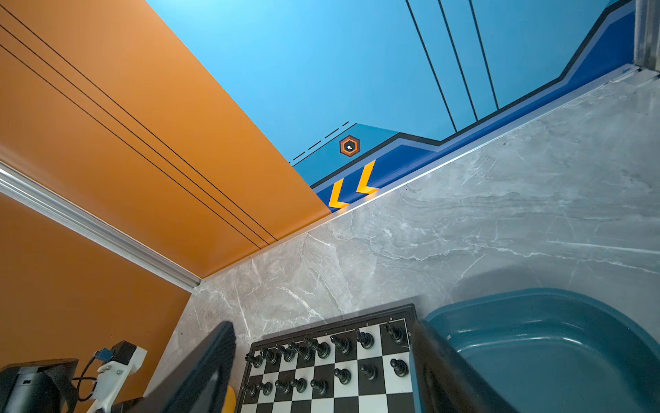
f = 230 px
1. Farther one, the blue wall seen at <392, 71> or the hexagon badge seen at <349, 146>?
hexagon badge
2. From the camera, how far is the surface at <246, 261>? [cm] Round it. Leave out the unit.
71
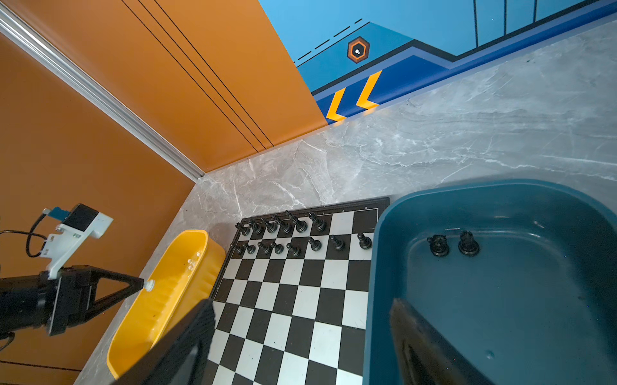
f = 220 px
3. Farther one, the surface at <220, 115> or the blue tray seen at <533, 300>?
surface at <220, 115>
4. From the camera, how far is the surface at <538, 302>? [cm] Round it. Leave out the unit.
18
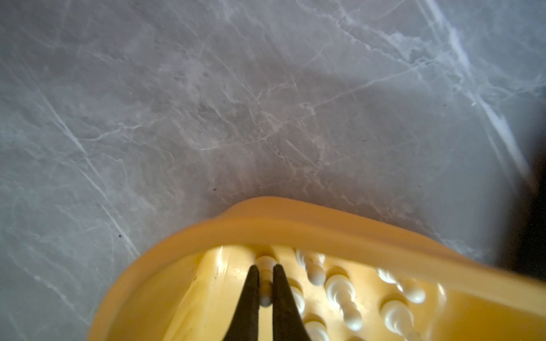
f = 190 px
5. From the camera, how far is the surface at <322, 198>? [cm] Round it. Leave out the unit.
11
